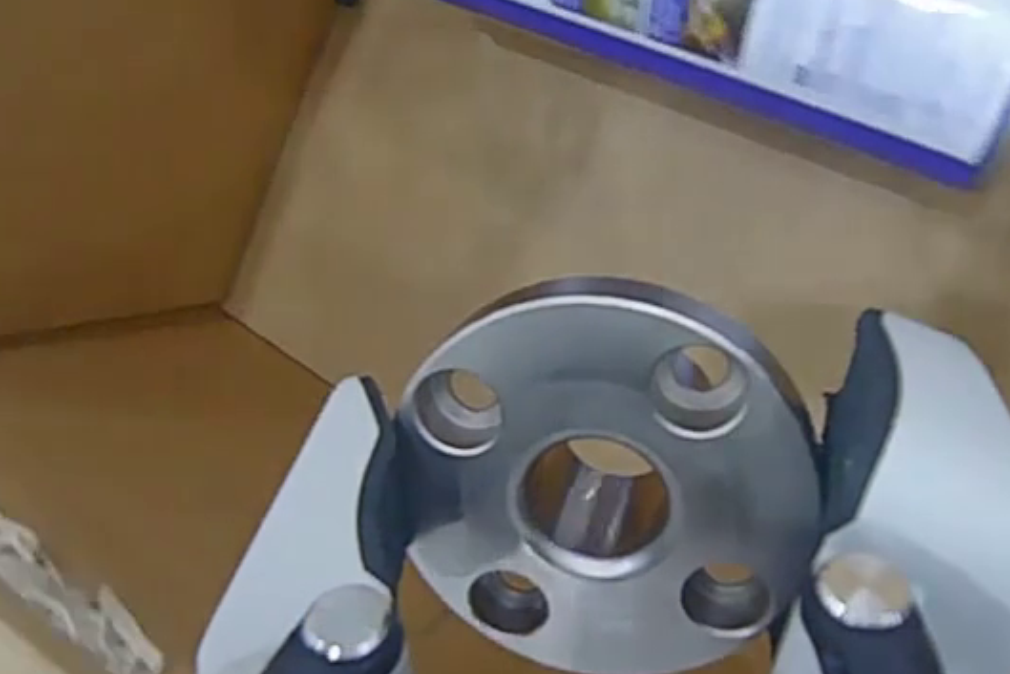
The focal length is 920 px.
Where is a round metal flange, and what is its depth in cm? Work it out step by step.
Position in the image: (690, 436)
Endpoints: (421, 493), (815, 461)
Size in pixels = √((815 - 421)² + (493 - 461)²) = 395 px
True size ≈ 4.9 cm
Distance = focal length × true size / size in pixels = 920 × 4.9 / 395 = 11.4 cm
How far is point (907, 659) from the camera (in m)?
0.076
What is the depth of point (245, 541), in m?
0.233
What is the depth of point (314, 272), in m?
0.322
